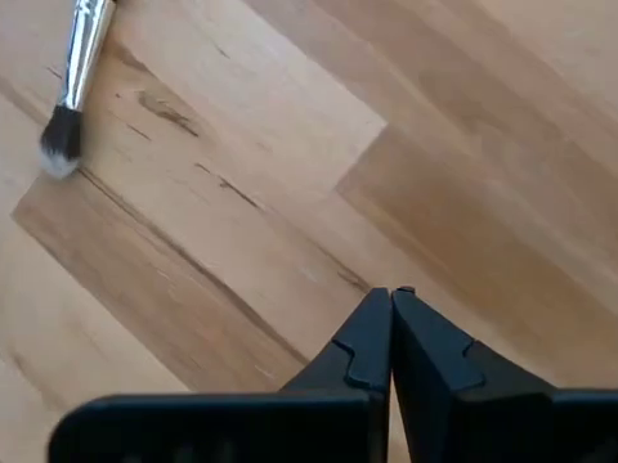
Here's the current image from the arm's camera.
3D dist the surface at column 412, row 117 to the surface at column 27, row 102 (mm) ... 161
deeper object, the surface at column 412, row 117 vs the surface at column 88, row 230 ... surface at column 88, row 230
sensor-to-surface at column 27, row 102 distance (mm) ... 190
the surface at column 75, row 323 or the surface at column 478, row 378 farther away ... surface at column 75, row 323
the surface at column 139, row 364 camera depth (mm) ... 180
